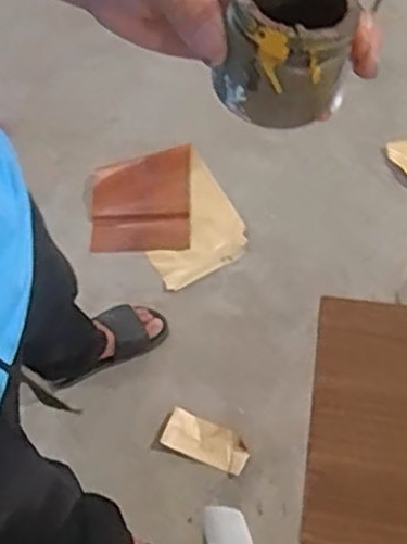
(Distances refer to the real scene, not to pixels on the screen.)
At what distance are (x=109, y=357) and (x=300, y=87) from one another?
117.3 cm

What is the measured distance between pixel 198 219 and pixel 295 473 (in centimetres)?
54.5

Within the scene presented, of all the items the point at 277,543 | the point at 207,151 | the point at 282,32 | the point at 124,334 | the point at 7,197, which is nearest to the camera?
the point at 282,32

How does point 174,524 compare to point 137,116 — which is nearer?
point 174,524

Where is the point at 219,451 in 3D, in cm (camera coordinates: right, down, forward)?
(3.2, 32.4, 134.0)

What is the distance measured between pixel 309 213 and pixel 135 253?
1.269ft

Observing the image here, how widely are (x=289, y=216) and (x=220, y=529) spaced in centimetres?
62.1

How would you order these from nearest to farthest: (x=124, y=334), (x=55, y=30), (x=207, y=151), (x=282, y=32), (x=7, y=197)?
1. (x=282, y=32)
2. (x=7, y=197)
3. (x=124, y=334)
4. (x=207, y=151)
5. (x=55, y=30)

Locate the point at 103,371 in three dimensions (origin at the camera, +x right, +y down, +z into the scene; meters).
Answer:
(-0.193, 0.189, 1.409)

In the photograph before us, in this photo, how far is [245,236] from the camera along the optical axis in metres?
1.485

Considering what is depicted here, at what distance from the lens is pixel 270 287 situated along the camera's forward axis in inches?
57.59

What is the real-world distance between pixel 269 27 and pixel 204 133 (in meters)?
1.438

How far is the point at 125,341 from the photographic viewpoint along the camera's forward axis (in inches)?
55.05

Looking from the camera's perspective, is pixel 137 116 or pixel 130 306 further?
pixel 137 116

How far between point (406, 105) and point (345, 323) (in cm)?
116.7

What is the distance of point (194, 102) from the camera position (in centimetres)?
171.1

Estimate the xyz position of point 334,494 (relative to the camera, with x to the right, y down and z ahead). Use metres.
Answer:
(0.088, 0.145, 0.482)

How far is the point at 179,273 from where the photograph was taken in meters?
1.488

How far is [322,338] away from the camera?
0.522 meters

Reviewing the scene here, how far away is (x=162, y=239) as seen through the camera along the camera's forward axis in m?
1.511

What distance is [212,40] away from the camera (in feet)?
0.919

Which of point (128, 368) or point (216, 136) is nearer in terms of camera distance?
point (128, 368)

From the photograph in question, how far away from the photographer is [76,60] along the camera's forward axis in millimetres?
1778
